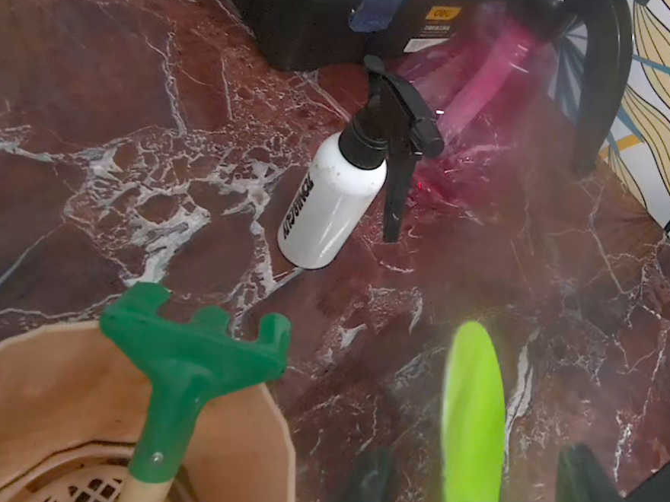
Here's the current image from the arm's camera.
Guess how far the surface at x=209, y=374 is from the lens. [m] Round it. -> 0.24m.
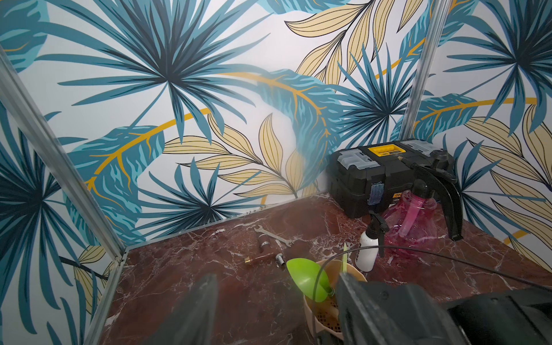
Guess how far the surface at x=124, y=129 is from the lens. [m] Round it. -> 0.52m.
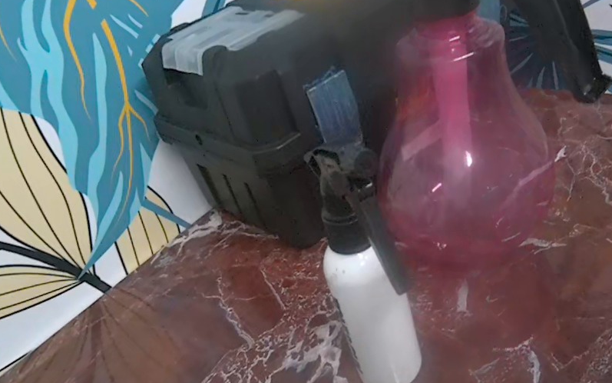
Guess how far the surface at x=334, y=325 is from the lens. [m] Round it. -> 0.42m.
